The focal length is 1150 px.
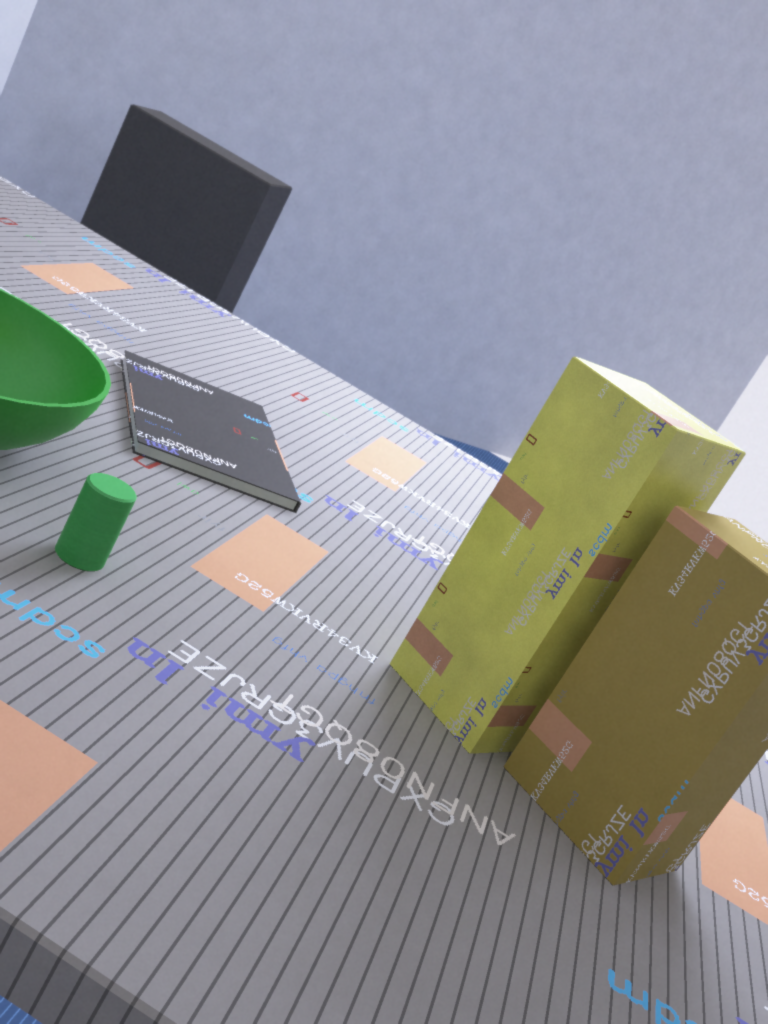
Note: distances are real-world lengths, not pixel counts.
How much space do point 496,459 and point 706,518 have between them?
15.273ft

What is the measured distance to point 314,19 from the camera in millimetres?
3847

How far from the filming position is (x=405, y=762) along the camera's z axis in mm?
573

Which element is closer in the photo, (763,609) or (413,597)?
(763,609)

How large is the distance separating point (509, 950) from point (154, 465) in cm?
39.5

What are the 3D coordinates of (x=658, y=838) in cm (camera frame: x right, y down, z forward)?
(13.5, 16.0, 56.6)

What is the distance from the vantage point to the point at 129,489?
0.583 meters

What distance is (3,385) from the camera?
70.2 cm

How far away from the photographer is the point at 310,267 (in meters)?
4.342

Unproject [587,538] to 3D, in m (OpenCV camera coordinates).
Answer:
(0.102, 0.013, 0.578)

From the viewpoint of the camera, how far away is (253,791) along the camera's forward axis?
0.489 metres

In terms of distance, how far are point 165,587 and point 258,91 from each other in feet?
11.827

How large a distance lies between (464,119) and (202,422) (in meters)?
3.768

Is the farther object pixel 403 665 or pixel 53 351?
pixel 53 351

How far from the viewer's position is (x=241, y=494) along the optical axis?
0.776 metres

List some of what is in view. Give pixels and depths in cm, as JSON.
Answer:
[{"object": "cylinder", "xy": [95, 522], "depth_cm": 56.9}]

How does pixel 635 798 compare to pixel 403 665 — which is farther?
pixel 403 665

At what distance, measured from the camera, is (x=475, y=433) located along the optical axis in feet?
16.998
